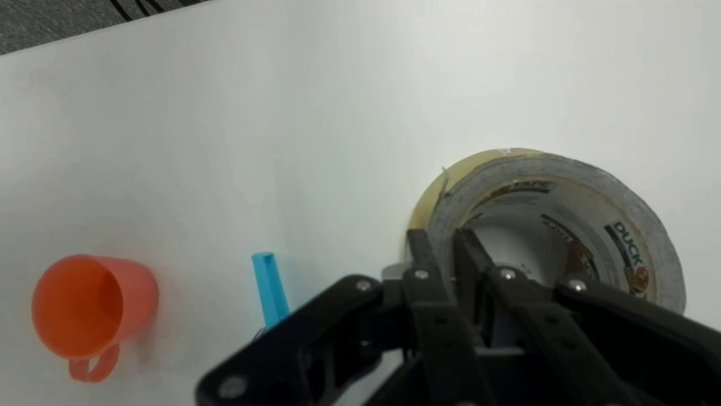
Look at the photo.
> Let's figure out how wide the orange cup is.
5.7 centimetres.
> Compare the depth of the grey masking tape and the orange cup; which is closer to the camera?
The grey masking tape.
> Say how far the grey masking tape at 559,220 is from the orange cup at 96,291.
26.9 centimetres.
